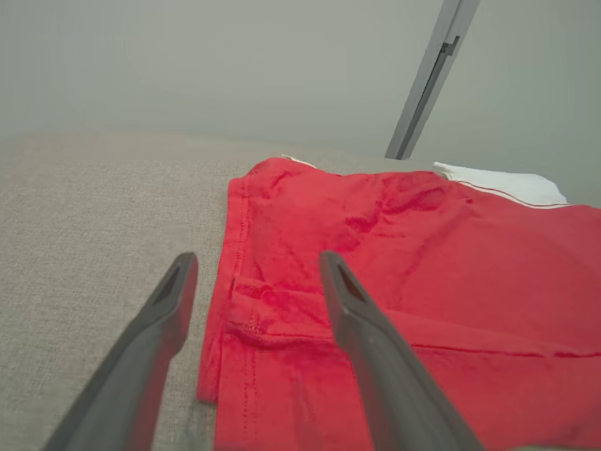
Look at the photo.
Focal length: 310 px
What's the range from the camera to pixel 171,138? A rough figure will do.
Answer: Depth: 39 cm.
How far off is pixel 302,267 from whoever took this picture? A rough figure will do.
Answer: Its depth is about 20 cm.
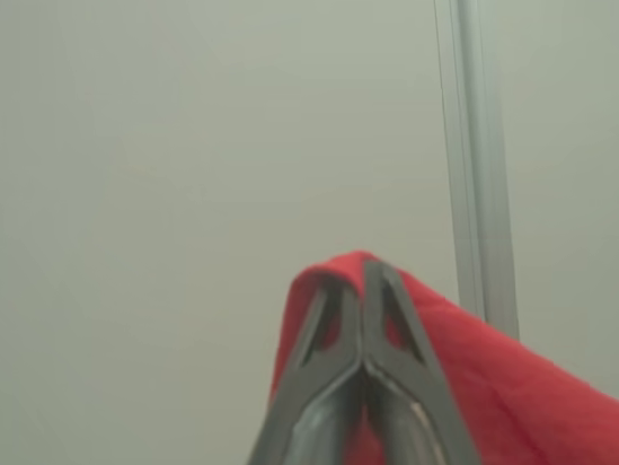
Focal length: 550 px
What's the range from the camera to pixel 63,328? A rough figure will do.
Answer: Depth: 48 cm.
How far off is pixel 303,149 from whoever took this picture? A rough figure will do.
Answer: Its depth is about 53 cm.
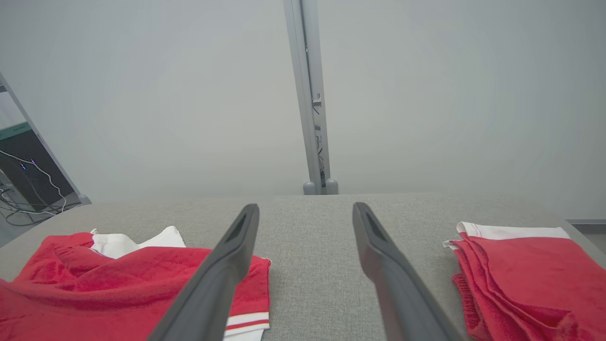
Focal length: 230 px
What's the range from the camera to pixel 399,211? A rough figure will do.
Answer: Depth: 37 cm.
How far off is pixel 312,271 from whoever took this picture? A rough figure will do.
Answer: Its depth is about 28 cm.
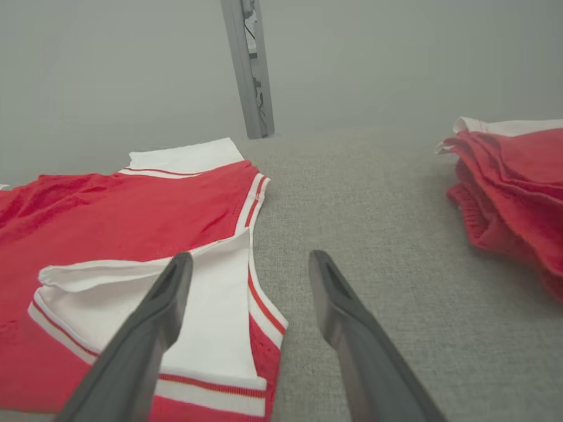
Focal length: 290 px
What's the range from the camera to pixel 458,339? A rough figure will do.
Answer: Depth: 16 cm.
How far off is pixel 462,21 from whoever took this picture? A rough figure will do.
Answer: Its depth is about 58 cm.
